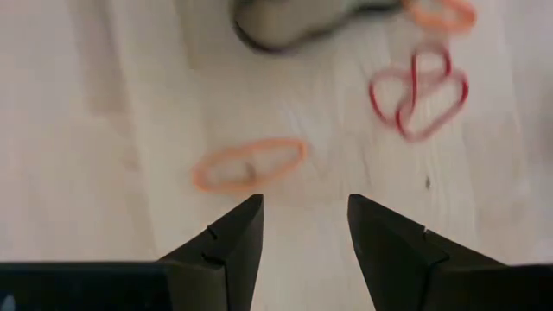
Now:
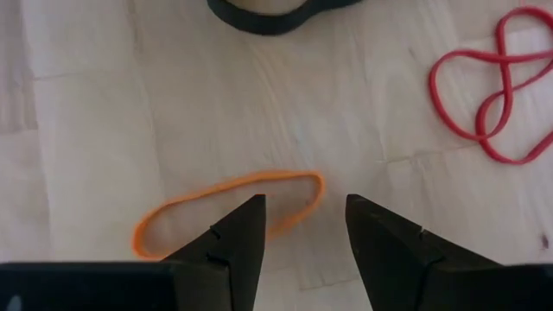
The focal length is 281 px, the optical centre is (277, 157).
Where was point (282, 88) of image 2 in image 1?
[281, 90]
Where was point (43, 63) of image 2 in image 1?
[130, 69]
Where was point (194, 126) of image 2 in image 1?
[227, 113]
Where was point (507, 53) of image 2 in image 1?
[418, 72]
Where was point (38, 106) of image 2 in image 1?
[128, 98]
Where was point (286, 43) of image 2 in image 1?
[284, 61]
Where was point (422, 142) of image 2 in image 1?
[364, 126]
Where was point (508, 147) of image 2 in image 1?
[413, 130]
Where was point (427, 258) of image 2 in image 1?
on the gripper
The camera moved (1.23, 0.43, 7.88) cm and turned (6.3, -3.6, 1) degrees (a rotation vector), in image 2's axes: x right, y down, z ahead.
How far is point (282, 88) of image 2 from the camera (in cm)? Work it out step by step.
In image 1: (281, 90)
Lens distortion: small
Corrected for the turn = (281, 90) rotated by (-6.3, 3.6, -1) degrees = (298, 122)
Parallax in y = 122 - 88 = 34 px
Pixels from centre = 122 - 157 = -35 px
Depth = (focal length * move down - pixels from centre * move ahead) / parallax = (281 * 0.43 - (-35) * 7.88) / 34 = (120.83 - (-275.8)) / 34 = 396.63 / 34 = 11.7 cm
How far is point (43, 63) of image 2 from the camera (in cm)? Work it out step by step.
In image 1: (130, 69)
Lens distortion: small
Corrected for the turn = (130, 69) rotated by (-6.3, 3.6, -1) degrees = (154, 106)
Parallax in x = 154 - 43 = 111 px
Pixels from centre = 154 - 277 = -123 px
Depth = (focal length * move right - pixels from centre * move ahead) / parallax = (281 * 1.23 - (-123) * 7.88) / 111 = (345.63 - (-969.24)) / 111 = 1314.87 / 111 = 11.8 cm
